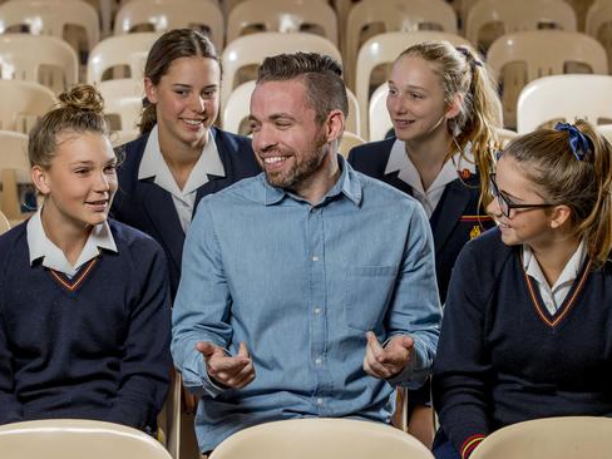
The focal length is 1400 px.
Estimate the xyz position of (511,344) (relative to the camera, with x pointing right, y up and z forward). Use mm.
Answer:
(393, -220, 2686)

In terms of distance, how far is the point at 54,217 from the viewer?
299 cm

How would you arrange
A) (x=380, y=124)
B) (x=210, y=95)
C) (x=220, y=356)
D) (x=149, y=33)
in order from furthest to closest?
(x=149, y=33)
(x=380, y=124)
(x=210, y=95)
(x=220, y=356)

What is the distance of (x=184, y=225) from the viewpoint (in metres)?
3.46

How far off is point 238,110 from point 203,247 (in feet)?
6.21

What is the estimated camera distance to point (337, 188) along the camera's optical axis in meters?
2.83

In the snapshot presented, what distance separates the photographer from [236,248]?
9.14 feet

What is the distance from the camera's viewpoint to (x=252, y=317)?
109 inches

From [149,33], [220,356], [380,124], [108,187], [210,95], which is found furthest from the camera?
[149,33]

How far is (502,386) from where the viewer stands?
2.74 metres

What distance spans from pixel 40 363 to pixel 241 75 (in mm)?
3529

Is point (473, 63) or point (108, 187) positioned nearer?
point (108, 187)

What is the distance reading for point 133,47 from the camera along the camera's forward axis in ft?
18.3

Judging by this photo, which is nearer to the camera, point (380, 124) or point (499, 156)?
point (499, 156)

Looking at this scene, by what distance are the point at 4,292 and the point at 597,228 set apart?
1.20m

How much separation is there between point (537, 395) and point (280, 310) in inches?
20.7

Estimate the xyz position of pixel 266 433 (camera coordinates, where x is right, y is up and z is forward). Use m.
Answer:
(-0.06, -0.32, 2.19)

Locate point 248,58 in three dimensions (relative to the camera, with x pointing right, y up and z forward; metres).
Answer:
(-0.22, 0.66, 5.40)

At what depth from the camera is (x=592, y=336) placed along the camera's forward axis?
2.66 m

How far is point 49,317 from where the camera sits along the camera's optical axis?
2.88 m

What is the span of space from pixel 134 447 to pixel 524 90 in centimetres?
291

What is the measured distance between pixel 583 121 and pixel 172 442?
1062mm

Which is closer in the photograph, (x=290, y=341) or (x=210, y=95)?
(x=290, y=341)
